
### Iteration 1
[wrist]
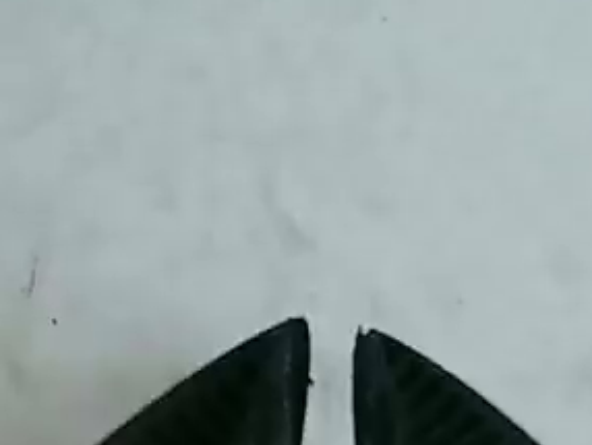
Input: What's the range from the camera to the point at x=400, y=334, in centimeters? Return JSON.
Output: {"answer_cm": 18.8}
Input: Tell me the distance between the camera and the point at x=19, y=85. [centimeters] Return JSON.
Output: {"answer_cm": 23.2}
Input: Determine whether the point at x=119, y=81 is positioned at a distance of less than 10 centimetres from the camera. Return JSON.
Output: {"answer": false}
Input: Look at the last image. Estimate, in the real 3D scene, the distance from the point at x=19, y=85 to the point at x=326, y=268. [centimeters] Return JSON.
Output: {"answer_cm": 9.0}

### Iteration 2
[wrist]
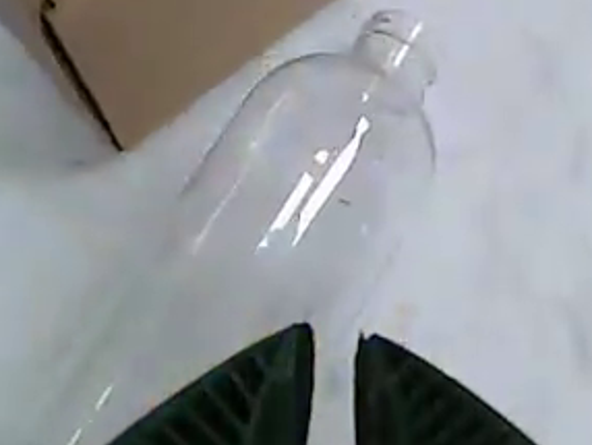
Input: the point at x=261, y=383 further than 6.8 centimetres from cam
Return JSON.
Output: {"answer": true}

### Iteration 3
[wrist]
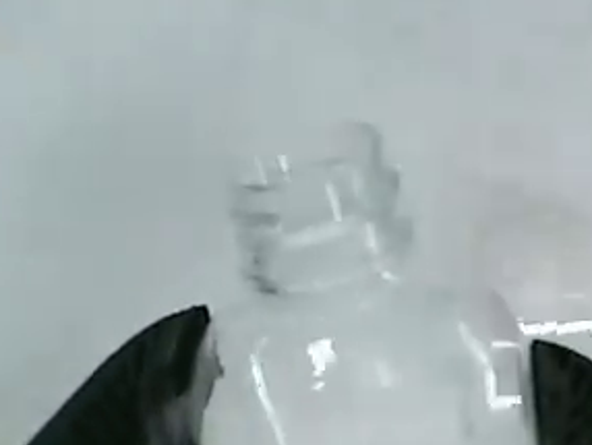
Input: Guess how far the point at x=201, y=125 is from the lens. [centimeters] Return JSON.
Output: {"answer_cm": 23.8}
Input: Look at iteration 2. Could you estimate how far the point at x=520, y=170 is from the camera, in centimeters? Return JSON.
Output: {"answer_cm": 20.9}
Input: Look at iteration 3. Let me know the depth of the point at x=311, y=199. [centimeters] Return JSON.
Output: {"answer_cm": 24.0}
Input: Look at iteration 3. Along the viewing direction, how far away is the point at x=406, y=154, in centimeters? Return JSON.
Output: {"answer_cm": 23.8}
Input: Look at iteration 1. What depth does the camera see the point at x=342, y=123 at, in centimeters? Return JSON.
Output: {"answer_cm": 21.6}
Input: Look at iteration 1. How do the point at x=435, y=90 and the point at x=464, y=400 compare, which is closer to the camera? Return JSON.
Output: {"answer": "point at x=464, y=400"}
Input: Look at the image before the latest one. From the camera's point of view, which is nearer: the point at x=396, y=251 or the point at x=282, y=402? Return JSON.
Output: {"answer": "point at x=282, y=402"}
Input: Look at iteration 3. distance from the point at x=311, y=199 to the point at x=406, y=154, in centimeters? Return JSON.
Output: {"answer_cm": 2.7}
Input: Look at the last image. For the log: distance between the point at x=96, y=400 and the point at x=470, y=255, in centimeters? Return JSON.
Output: {"answer_cm": 14.6}
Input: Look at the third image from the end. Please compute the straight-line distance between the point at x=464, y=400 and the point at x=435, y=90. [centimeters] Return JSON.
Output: {"answer_cm": 11.1}
